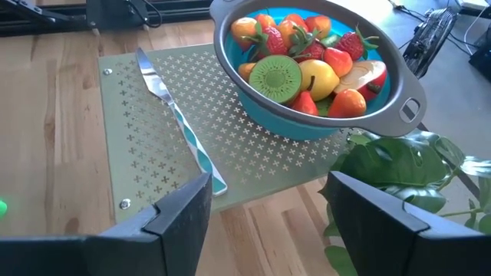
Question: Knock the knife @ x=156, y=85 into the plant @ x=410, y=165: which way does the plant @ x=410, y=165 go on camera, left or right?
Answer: Right

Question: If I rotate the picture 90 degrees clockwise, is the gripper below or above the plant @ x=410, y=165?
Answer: Above

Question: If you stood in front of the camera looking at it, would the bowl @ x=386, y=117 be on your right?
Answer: No

